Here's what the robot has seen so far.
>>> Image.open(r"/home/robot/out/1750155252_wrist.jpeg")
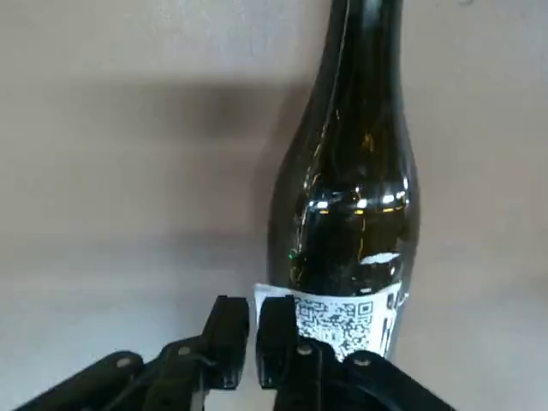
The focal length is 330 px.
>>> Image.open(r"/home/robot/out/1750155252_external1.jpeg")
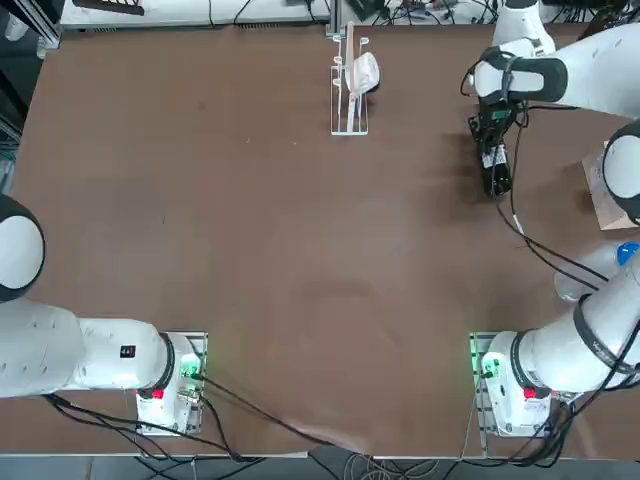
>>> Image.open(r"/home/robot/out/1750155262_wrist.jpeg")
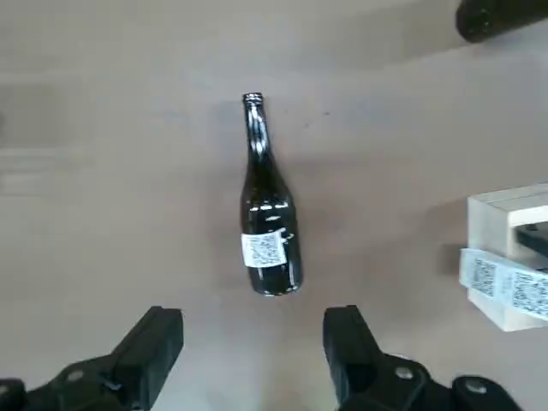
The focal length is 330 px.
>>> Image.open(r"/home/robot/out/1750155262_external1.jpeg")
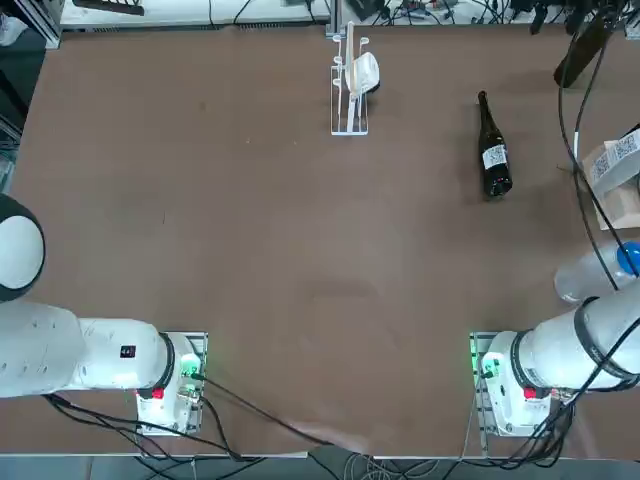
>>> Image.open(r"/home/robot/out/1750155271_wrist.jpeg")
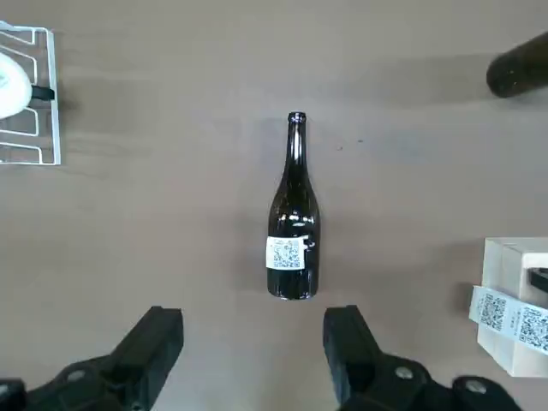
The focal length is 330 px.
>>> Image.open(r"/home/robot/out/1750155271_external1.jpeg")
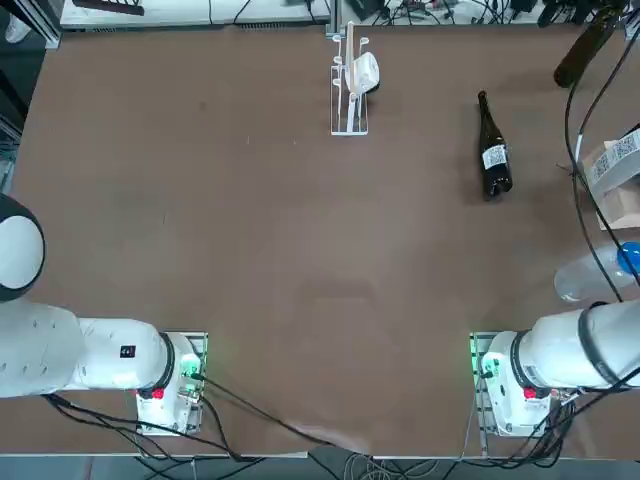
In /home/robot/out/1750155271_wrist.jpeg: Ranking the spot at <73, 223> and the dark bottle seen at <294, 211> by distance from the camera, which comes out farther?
The spot at <73, 223>.
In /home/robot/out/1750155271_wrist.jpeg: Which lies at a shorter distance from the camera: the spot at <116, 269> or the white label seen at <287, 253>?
The white label seen at <287, 253>.
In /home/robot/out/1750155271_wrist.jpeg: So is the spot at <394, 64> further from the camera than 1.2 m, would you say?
No.
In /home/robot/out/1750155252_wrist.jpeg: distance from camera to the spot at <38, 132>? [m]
Around 0.190 m.
